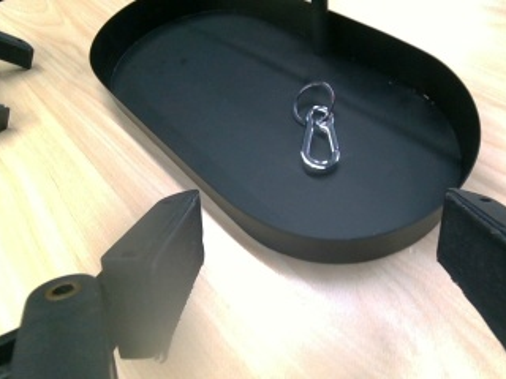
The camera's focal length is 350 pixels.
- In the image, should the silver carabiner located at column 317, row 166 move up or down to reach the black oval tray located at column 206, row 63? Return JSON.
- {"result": "up"}
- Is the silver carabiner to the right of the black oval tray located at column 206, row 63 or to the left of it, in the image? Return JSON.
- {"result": "right"}
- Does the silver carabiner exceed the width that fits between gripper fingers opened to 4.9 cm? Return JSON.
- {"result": false}
